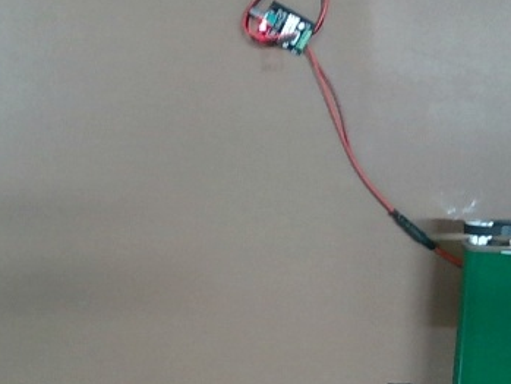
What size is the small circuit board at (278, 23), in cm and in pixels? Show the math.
Real size ~ 5.2 cm
Edge pixels: (262, 14), (308, 40)
Size in pixels = sqrt((308 - 262)**2 + (40 - 14)**2) = 53 px
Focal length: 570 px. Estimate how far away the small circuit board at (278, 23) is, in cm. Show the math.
Depth = focal length * real size / size in pixels = 570 * 5.2 / 53 = 55.9 cm
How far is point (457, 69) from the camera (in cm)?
57.8
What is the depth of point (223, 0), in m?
0.564
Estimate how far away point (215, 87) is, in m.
0.574
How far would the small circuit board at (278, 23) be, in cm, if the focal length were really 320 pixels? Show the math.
Depth = focal length * real size / size in pixels = 320 * 5.2 / 53 = 31.4 cm
